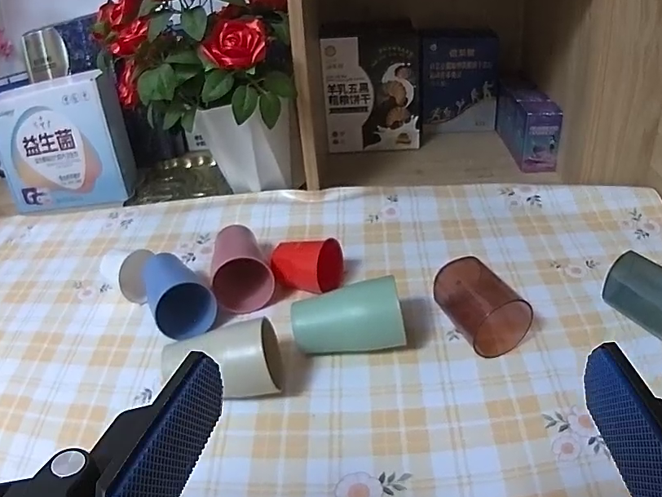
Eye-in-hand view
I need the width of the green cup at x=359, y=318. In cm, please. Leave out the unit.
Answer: 6.3
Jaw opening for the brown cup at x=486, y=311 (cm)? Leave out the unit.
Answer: 6.4
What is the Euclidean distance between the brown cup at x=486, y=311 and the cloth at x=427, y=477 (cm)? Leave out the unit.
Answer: 16.0
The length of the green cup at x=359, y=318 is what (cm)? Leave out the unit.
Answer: 10.6
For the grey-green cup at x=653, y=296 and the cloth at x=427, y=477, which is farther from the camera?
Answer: grey-green cup
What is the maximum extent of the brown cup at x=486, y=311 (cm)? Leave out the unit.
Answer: 11.1
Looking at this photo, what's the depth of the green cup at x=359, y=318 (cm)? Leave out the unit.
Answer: 46.8
